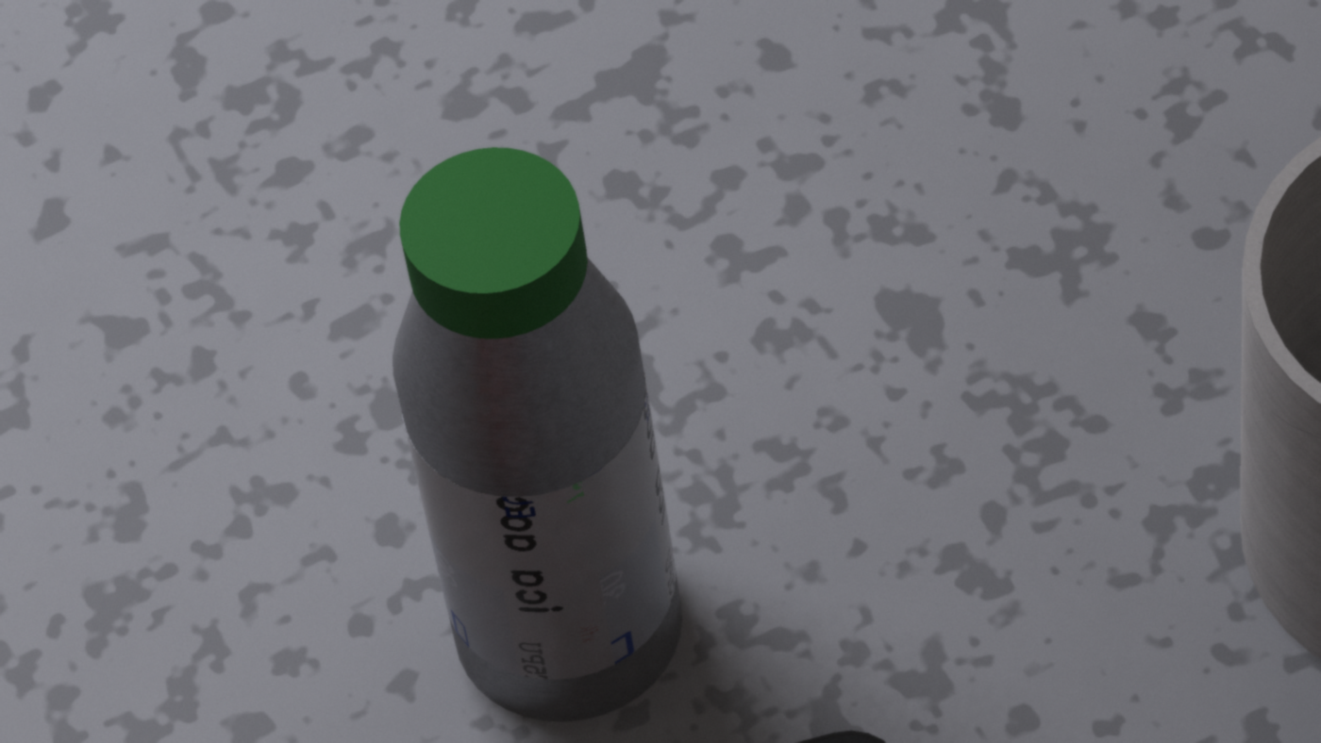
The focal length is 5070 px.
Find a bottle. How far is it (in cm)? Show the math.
Pixel: (532, 442)
Edges: (412, 459), (649, 408)
Size in the image = √((649 - 412)² + (459 - 408)²) = 242 px
Real size ≈ 4.2 cm
Depth = focal length · real size / size in the image = 5070 · 4.2 / 242 = 88.0 cm
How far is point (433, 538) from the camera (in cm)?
89.9
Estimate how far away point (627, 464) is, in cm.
87.4
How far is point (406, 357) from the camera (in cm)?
85.9
